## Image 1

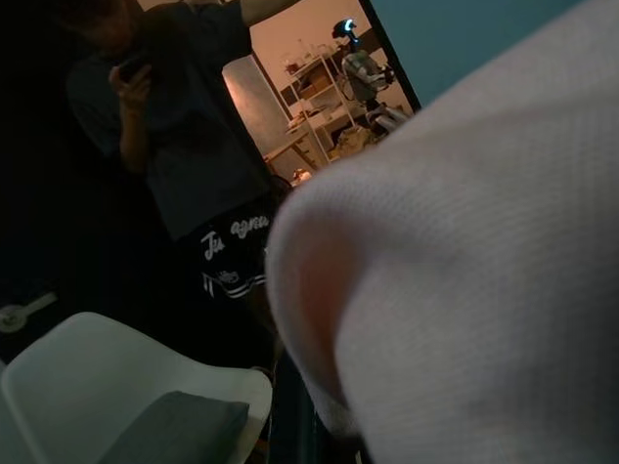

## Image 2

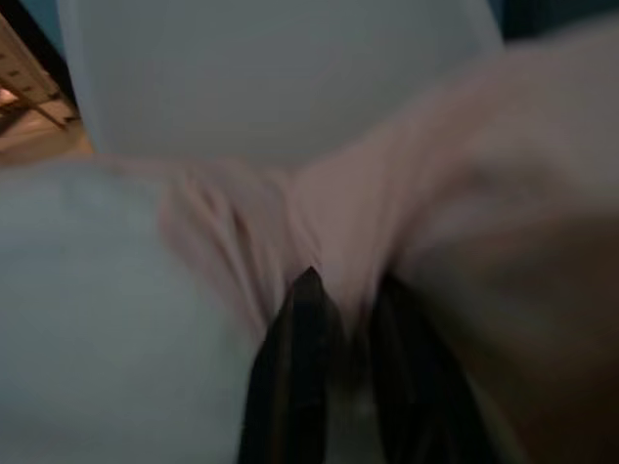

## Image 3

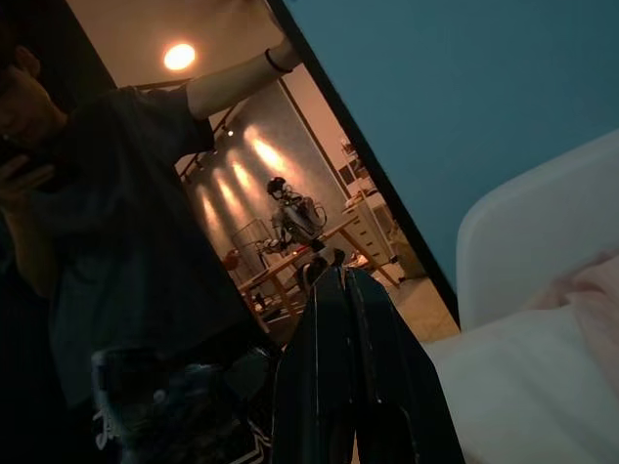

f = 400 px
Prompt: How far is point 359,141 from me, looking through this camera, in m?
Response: about 0.584 m

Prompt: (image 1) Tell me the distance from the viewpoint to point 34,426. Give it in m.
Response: about 0.860 m

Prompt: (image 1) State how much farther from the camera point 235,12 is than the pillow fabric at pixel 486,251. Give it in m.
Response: about 1.087 m

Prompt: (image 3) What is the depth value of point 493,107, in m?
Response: about 0.450 m

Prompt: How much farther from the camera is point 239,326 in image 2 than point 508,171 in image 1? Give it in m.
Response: 0.045 m

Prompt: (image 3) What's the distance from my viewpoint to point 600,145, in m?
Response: about 0.381 m

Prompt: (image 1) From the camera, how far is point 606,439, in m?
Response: about 0.064 m

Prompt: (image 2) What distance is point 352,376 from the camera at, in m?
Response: about 0.091 m

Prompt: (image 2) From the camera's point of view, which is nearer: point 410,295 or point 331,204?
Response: point 410,295

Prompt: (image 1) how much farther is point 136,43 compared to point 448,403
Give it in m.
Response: about 1.052 m

